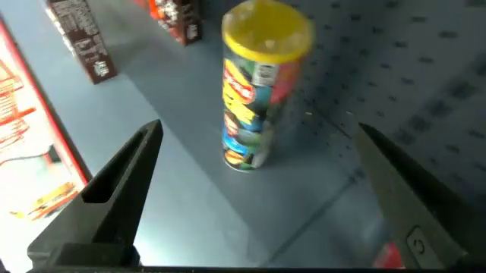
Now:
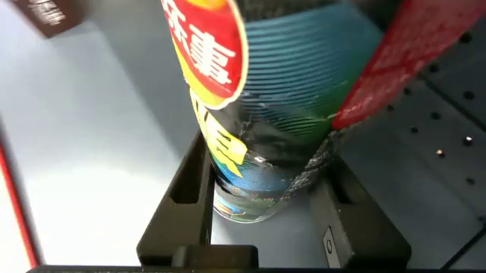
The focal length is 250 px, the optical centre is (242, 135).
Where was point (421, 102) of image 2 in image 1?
[322, 117]
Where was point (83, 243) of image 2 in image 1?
hidden
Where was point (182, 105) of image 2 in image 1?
[189, 124]
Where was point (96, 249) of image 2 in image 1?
hidden
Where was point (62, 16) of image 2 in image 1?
[107, 71]
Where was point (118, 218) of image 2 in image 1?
[154, 190]
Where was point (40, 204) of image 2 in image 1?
hidden
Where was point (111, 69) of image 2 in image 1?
[139, 103]
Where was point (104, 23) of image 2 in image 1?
[130, 74]
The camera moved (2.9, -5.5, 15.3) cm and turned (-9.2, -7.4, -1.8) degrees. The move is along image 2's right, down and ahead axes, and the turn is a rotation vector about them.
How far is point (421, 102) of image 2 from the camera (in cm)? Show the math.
Same point in image 1: (322, 117)
Lens distortion: small
Corrected for the turn = (322, 117) rotated by (9.2, 7.4, 1.8) degrees = (363, 77)
Parallax in x = 363 - 421 = -58 px
Pixels from centre = 363 - 242 = 121 px
Depth = (focal length * move right - pixels from centre * move ahead) / parallax = (250 * 2.9 - 121 * 15.3) / (-58) = (725 - 1851.3) / (-58) = -1126.3 / (-58) = 19.4 cm
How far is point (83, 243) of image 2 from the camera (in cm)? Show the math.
Same point in image 1: hidden, so can't triangulate
Depth by eye ~ 20.1 cm
